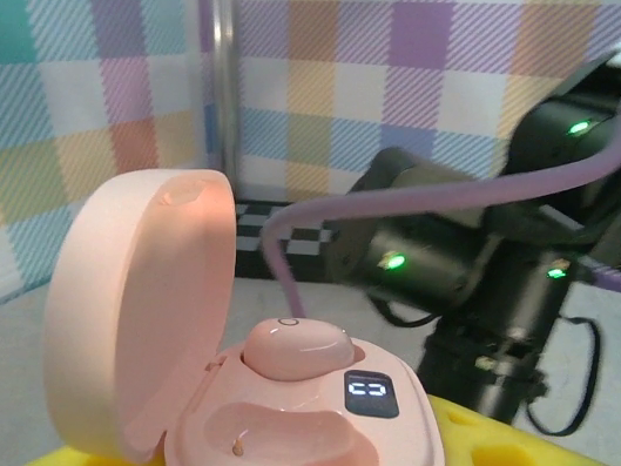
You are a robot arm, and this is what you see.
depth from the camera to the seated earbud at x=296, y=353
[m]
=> 0.079 metres
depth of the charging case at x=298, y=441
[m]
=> 0.064 metres
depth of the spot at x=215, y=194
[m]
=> 0.085 metres
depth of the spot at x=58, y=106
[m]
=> 0.573 metres
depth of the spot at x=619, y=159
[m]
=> 0.179 metres
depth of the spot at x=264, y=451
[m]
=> 0.062 metres
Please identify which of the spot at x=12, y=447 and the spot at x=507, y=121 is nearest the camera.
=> the spot at x=12, y=447
